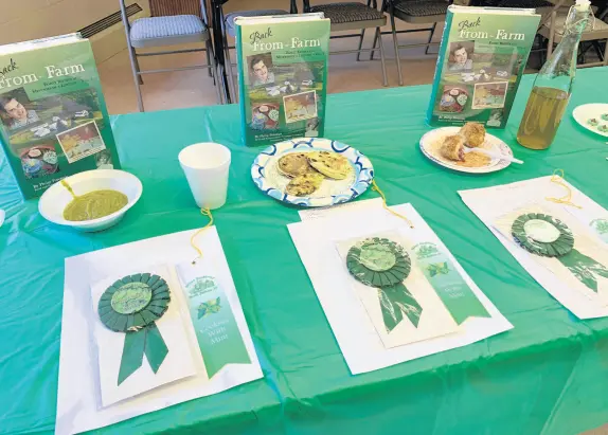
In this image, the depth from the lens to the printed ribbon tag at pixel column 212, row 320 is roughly 73.2 cm.
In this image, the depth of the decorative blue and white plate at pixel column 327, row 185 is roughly 95.0 cm.
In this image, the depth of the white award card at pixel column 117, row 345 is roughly 69.3 cm.
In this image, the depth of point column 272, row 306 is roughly 76.1 cm.
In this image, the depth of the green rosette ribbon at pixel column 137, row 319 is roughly 71.0 cm.
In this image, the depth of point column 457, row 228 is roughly 88.3 cm.
